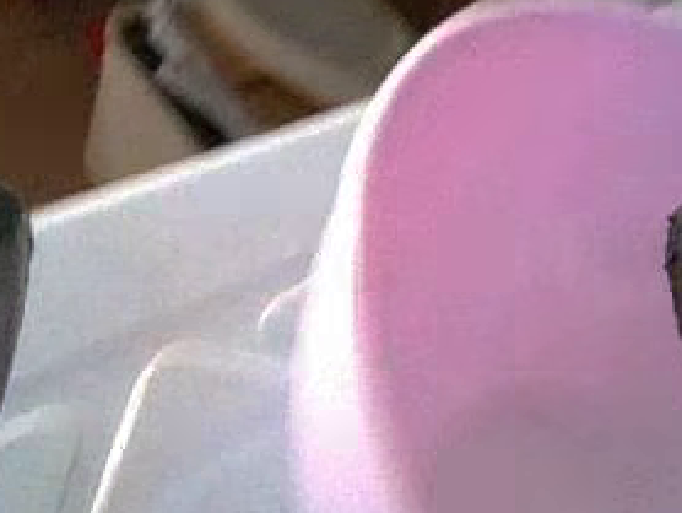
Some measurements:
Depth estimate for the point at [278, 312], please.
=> 16.3 cm.
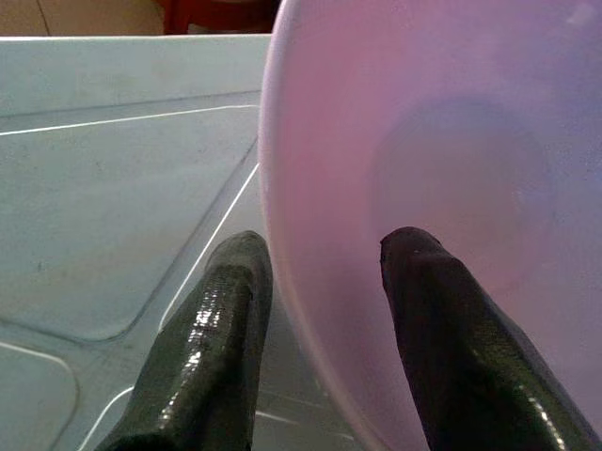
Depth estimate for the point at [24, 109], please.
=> 10.6 cm.
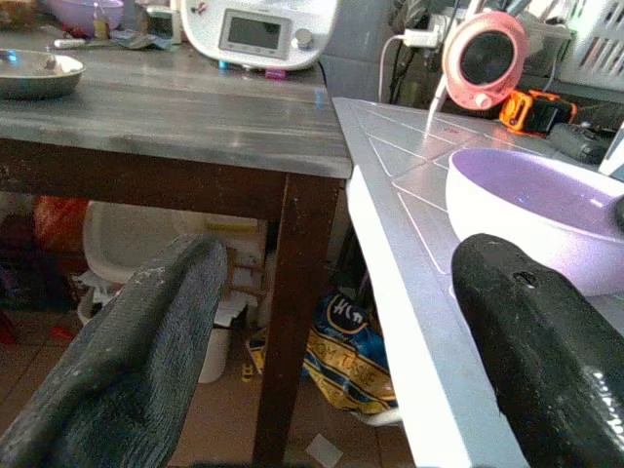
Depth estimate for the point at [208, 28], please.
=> 68.3 cm.
